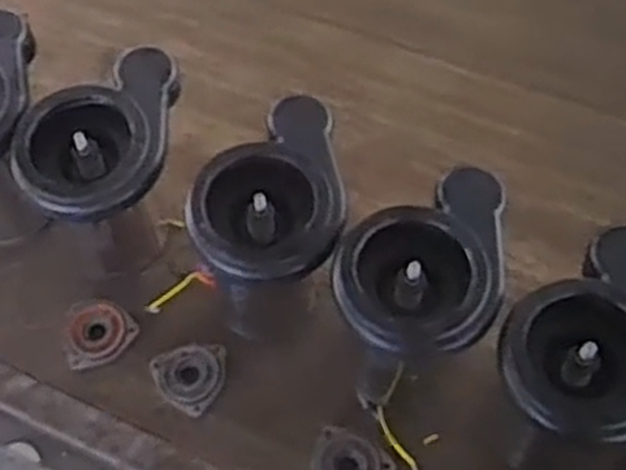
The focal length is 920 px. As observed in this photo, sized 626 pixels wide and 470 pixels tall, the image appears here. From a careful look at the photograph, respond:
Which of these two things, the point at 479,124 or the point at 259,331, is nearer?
the point at 259,331

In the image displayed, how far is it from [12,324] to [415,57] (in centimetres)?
49.7

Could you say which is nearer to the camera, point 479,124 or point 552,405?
point 552,405

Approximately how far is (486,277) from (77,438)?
1.308ft

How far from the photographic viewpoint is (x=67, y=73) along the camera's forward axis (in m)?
1.003

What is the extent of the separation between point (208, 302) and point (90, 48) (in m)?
0.338

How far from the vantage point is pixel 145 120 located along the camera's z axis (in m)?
0.756

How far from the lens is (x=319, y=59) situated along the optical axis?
3.305ft

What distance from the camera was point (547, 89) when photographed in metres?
1.023

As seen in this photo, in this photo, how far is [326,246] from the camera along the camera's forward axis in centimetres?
70.2

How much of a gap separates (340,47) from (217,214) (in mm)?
337

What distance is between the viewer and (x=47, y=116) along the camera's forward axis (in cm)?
75.5

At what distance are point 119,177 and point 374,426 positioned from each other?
1.031 ft

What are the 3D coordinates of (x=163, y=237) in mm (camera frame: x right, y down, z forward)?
(-149, 2, 905)

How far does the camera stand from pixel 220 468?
814 mm

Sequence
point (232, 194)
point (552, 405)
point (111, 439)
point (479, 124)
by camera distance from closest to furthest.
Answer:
point (552, 405) < point (232, 194) < point (111, 439) < point (479, 124)

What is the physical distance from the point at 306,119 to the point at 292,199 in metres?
0.068

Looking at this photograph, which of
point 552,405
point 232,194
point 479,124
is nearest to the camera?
point 552,405

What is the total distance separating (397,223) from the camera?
0.723 m

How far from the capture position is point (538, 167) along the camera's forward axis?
0.929 metres

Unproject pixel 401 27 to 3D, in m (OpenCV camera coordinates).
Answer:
(0.100, -0.237, 1.046)

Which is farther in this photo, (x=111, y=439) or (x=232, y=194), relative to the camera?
(x=111, y=439)

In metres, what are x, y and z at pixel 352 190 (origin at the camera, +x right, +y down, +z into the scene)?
(0.038, -0.045, 0.928)
